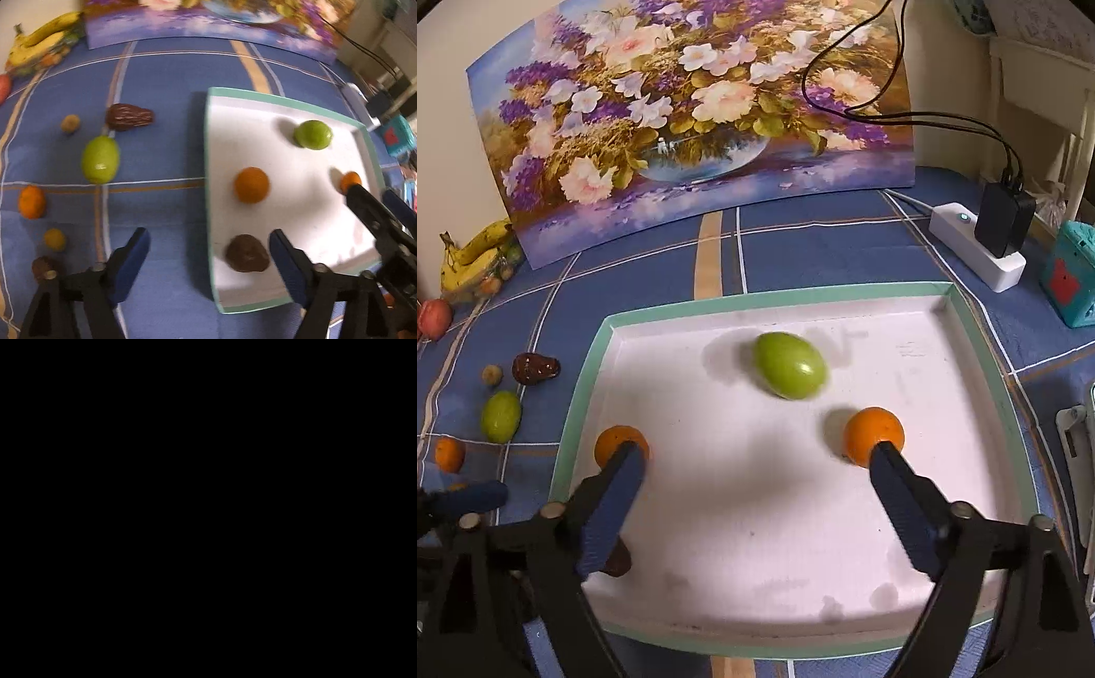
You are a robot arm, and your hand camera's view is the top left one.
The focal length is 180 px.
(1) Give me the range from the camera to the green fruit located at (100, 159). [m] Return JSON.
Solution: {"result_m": 0.15}
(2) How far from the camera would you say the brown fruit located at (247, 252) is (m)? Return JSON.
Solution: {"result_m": 0.14}
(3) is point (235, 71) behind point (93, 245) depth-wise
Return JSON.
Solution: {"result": true}
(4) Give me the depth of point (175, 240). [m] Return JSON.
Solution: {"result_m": 0.16}
